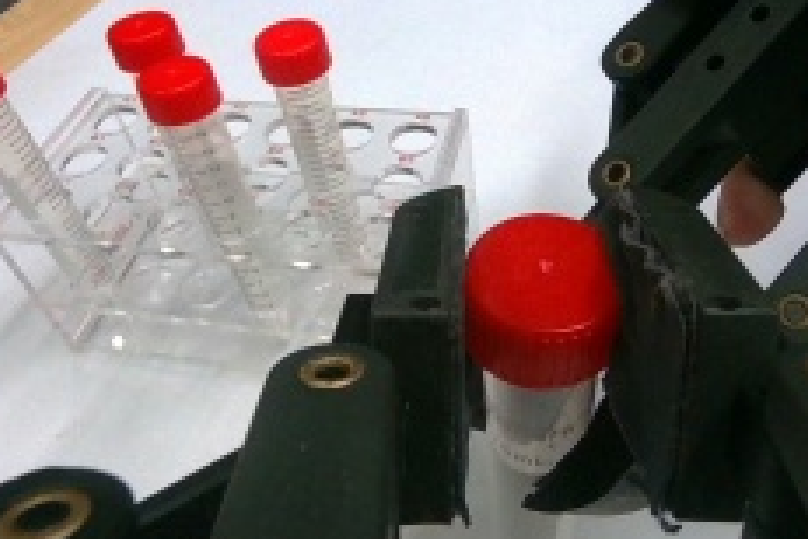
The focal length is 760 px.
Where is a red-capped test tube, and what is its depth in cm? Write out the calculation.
Location: (292, 47)
Edges: (282, 21), (359, 253)
Size in the image = sqrt((359 - 282)^2 + (253 - 21)^2) = 244 px
Real size: about 7.4 cm
Distance = focal length * real size / size in the image = 760 * 7.4 / 244 = 23.0 cm
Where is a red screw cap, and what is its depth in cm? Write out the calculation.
Location: (536, 278)
Edges: (542, 215), (542, 386)
Size in the image = 386 - 215 = 171 px
Real size: about 2.0 cm
Distance = focal length * real size / size in the image = 760 * 2.0 / 171 = 8.9 cm
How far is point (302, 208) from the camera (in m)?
0.26
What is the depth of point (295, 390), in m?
0.07
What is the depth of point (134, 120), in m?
0.29
